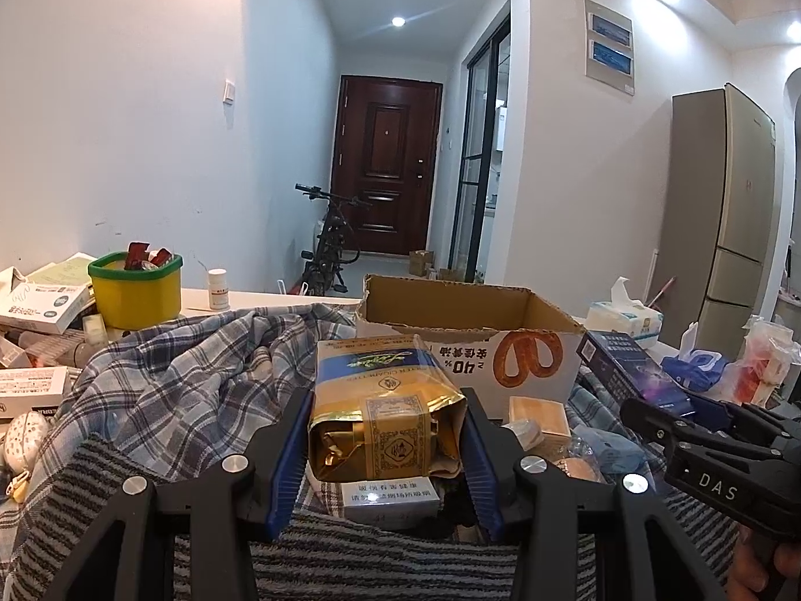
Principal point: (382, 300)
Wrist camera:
Q1. How is the gold packet positioned relative to the camera? Give its x, y, z in centimetres, where the axes are x right, y down, z forward.
A1. (0.1, 3.1, 9.7)

